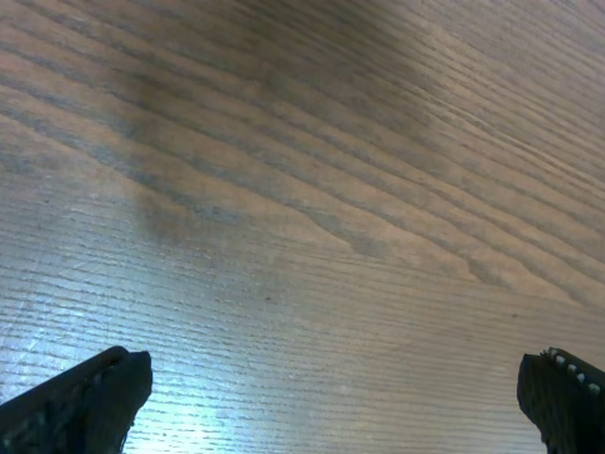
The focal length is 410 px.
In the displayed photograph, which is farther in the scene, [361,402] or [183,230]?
[361,402]

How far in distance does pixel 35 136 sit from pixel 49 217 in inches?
1.33

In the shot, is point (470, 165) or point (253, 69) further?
point (470, 165)

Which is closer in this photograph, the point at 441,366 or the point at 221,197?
the point at 221,197

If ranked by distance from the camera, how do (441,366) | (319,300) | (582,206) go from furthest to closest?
(582,206), (441,366), (319,300)

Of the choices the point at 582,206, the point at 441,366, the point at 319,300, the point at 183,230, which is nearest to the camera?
the point at 183,230

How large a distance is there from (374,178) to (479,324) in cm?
12.0

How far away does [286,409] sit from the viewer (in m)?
0.221

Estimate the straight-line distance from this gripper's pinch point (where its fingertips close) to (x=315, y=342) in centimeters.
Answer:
13.0

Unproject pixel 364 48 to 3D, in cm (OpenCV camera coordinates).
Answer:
(3.3, -9.4, 21.4)

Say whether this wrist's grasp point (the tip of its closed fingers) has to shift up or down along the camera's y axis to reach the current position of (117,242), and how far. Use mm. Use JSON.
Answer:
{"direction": "up", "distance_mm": 27}

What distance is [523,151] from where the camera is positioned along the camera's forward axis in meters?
0.250

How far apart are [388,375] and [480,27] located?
0.213 m

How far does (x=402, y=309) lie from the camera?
0.236 m

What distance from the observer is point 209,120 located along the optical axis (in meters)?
0.196

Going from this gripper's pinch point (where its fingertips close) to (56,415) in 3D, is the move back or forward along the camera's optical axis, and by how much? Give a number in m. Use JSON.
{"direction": "back", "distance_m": 0.020}

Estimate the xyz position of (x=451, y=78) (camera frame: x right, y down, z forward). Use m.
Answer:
(0.087, -0.086, 0.231)

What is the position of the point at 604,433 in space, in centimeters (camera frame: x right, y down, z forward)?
(5.6, 3.8, 7.1)

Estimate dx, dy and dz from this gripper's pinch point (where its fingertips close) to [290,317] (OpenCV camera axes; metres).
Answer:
(-0.013, 0.014, 0.122)

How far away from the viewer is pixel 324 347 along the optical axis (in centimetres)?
22.4

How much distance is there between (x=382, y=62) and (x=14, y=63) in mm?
166

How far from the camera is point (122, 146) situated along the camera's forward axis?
0.187m

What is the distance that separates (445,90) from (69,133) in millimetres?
191

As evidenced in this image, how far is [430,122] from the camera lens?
22.9cm

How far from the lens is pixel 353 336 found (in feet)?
0.749

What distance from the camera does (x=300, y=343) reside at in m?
0.220

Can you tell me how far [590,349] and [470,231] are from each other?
148mm
